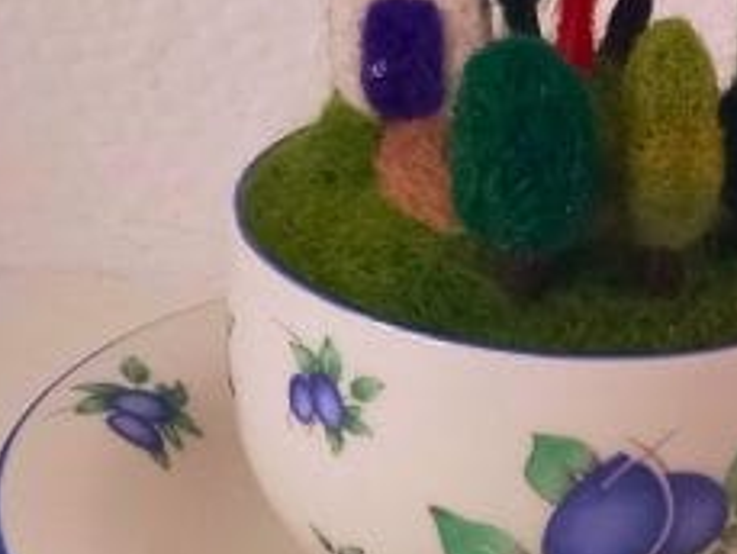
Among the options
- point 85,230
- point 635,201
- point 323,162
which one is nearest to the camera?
point 635,201

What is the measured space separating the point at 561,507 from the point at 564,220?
6 cm

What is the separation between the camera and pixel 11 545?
0.39 m

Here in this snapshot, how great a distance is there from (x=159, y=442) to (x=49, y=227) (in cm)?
15

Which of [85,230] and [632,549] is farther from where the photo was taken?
[85,230]

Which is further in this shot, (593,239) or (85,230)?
(85,230)

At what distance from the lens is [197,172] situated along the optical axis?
0.57m

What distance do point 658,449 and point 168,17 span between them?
0.84 ft

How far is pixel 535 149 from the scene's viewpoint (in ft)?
1.00

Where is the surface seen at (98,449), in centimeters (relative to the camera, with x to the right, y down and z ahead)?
(-6, 4, 43)

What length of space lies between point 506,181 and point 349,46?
0.17 ft

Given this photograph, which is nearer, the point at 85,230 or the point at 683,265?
the point at 683,265

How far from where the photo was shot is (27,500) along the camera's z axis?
407mm

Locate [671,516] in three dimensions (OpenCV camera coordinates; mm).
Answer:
(57, 46, 351)

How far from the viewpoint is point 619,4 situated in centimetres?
37

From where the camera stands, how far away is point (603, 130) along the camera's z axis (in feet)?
1.05

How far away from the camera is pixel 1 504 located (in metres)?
0.40

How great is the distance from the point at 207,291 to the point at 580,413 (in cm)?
26

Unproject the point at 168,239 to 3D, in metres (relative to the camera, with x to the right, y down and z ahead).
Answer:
(-0.06, -0.01, 0.58)

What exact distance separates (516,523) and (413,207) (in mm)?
62

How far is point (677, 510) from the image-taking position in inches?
13.8

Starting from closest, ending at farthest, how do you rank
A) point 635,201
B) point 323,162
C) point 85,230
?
1. point 635,201
2. point 323,162
3. point 85,230

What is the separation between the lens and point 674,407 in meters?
0.34
